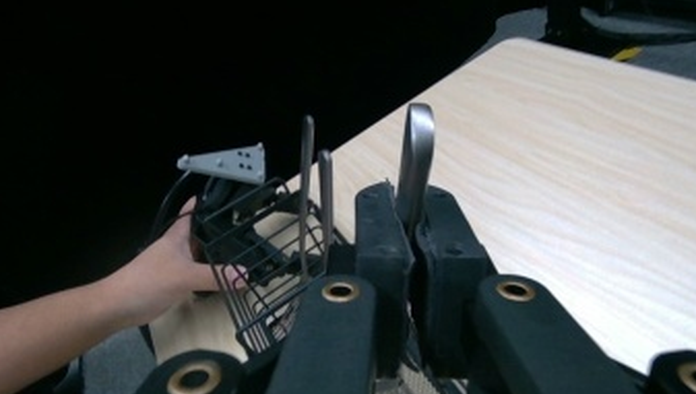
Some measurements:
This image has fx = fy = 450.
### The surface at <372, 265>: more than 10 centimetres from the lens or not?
no

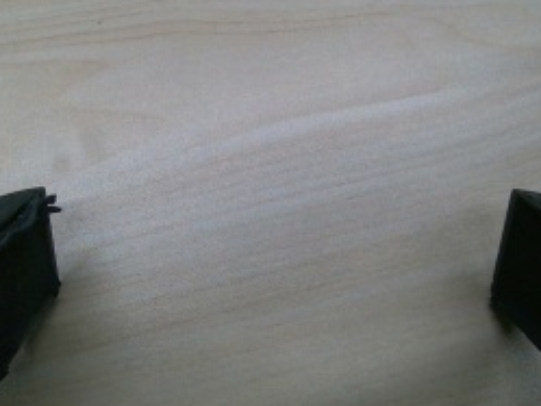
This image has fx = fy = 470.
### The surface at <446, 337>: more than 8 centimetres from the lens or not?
yes

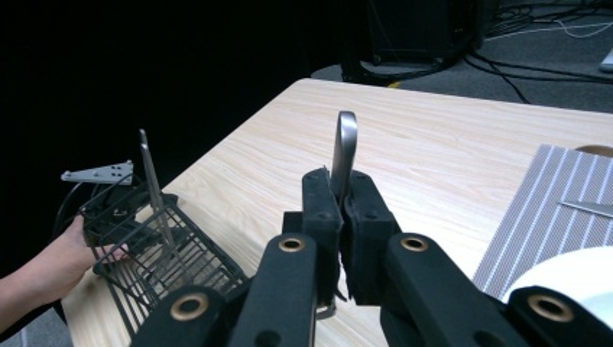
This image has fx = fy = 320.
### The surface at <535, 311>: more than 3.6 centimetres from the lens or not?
yes

